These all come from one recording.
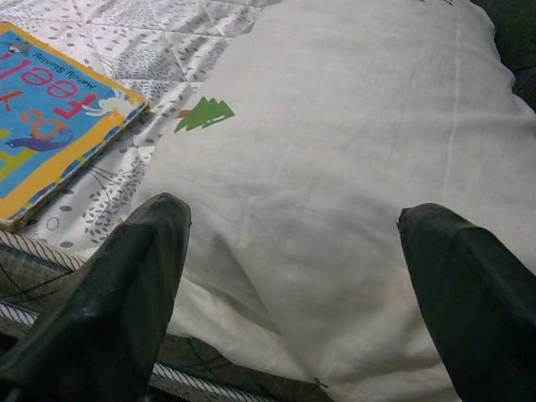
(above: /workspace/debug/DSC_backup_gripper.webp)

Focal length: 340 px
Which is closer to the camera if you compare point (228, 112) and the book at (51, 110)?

Should be point (228, 112).

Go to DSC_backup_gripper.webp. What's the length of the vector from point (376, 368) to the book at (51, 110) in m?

The distance is about 0.349m.

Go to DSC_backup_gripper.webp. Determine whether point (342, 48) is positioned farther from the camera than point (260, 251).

Yes

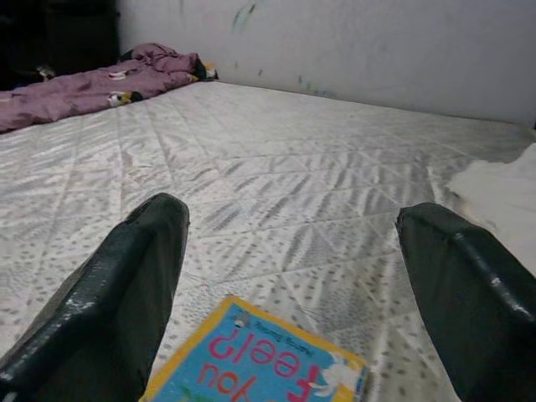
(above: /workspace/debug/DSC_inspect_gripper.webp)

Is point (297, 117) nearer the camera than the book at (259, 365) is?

No

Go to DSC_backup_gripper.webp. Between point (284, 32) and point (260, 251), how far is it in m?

Around 0.209m, point to point.

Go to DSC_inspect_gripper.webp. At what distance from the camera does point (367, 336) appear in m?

Close to 0.374m.

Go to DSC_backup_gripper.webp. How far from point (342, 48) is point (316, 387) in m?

roughly 0.263m

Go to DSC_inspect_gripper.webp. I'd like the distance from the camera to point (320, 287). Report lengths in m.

Looks like 0.435m.

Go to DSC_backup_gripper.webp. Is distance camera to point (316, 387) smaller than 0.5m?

Yes

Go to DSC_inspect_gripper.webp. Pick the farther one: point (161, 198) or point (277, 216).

I'd go with point (277, 216).

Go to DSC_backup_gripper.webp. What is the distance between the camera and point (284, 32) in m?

Depth: 0.307m.

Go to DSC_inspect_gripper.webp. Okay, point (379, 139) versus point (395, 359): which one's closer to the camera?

The closer one is point (395, 359).

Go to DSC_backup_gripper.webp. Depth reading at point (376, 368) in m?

The depth is 0.209m.

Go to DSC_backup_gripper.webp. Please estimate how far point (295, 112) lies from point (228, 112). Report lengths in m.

I'd say 0.049m.

